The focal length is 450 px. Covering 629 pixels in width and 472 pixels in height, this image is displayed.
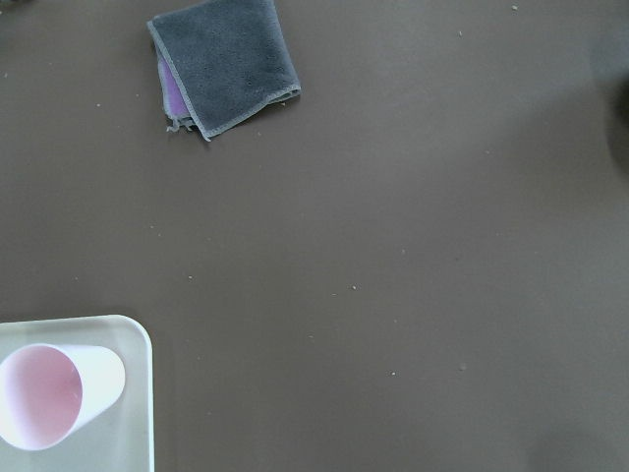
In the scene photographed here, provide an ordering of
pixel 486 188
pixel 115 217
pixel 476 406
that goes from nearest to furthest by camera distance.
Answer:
pixel 476 406 → pixel 486 188 → pixel 115 217

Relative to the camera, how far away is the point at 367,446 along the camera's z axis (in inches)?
15.26

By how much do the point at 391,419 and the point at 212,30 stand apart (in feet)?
1.305

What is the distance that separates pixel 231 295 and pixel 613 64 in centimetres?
41.0

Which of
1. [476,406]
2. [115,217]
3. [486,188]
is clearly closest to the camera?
[476,406]

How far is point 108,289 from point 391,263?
264 millimetres

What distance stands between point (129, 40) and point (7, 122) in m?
0.149

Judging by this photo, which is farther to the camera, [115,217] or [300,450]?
[115,217]

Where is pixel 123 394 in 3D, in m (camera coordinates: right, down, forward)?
(-0.173, 0.144, 0.409)

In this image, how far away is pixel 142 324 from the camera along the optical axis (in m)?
0.419

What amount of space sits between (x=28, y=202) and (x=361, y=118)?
1.096ft

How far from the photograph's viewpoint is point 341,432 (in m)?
0.391

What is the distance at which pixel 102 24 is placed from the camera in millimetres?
466

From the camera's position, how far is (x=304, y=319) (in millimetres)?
407

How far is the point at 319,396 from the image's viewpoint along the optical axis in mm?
397

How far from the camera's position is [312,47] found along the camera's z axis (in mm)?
443

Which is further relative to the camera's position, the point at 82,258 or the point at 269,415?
the point at 82,258

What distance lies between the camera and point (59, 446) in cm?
40.9

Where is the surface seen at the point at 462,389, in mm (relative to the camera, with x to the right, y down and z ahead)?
(125, 132, 387)

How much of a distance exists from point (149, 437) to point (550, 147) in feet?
1.448

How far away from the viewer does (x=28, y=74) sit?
0.465 metres

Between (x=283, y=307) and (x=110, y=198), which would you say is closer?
(x=283, y=307)

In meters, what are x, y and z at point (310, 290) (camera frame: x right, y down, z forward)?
(-0.005, 0.051, 0.410)
